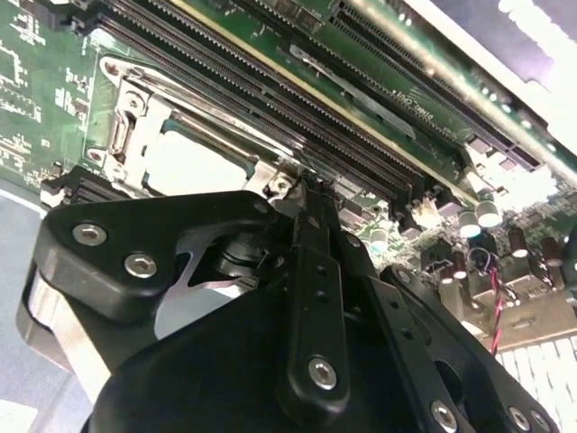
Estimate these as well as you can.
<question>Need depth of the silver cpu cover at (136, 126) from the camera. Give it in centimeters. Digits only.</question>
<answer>14.9</answer>
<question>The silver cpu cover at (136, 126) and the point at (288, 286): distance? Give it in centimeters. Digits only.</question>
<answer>10.5</answer>
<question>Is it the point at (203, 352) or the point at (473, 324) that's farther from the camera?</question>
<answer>point at (473, 324)</answer>
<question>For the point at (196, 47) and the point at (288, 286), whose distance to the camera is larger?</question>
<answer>point at (196, 47)</answer>
